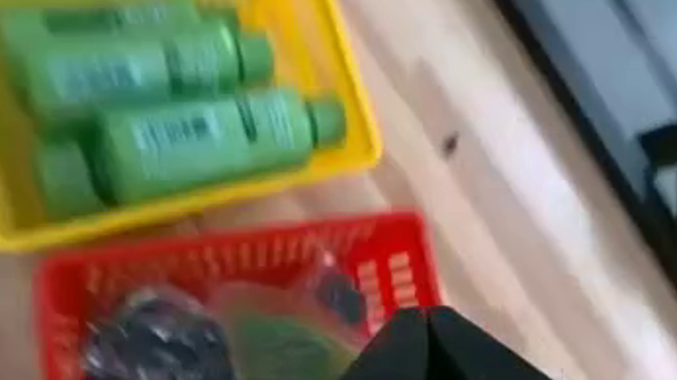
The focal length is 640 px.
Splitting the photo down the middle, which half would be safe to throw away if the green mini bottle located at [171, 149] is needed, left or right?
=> Right
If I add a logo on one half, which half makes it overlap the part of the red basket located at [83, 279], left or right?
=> Left
